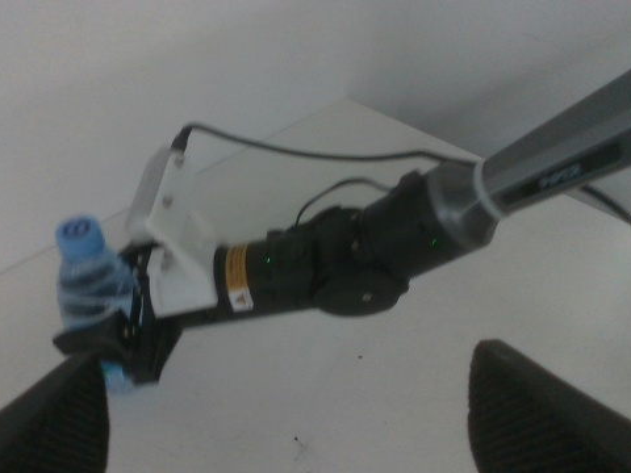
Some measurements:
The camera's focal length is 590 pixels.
**Question:** Point to a bottle, then give the depth in m. If something is missing from the image, reply not visible.
**Answer:** (92, 292), 0.427 m

